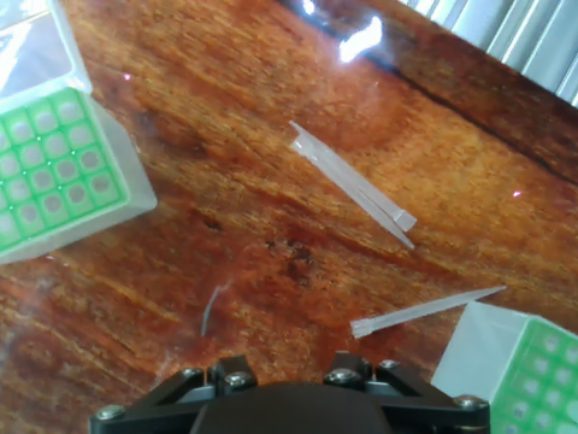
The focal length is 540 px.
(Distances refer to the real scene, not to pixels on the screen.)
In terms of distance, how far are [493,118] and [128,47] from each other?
0.349 metres

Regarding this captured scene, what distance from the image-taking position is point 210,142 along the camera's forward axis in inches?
19.89

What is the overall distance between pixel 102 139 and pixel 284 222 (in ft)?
0.627

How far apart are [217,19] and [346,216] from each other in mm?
219

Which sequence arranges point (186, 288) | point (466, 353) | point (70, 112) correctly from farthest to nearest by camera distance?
1. point (186, 288)
2. point (466, 353)
3. point (70, 112)

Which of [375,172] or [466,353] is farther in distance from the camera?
[375,172]

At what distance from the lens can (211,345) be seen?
1.640 feet

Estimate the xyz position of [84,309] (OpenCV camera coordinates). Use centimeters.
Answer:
(-18.3, 8.3, 49.6)

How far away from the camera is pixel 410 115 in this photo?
0.514 m

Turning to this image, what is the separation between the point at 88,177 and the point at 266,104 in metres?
0.198

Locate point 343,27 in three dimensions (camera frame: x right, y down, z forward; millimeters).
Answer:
(52, -179, 513)

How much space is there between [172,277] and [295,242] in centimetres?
11.7

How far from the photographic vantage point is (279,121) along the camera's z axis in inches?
20.01

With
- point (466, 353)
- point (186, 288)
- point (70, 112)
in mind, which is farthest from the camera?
point (186, 288)

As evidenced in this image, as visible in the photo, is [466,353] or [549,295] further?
[549,295]

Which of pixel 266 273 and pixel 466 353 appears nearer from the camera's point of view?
pixel 466 353

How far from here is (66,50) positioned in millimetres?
406

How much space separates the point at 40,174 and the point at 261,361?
0.829ft

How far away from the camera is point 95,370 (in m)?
0.494

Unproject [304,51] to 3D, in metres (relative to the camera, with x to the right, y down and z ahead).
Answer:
(0.014, -0.156, 0.511)

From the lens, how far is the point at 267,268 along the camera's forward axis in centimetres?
50.4

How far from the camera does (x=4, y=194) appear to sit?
36.3 cm

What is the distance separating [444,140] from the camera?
0.515 metres
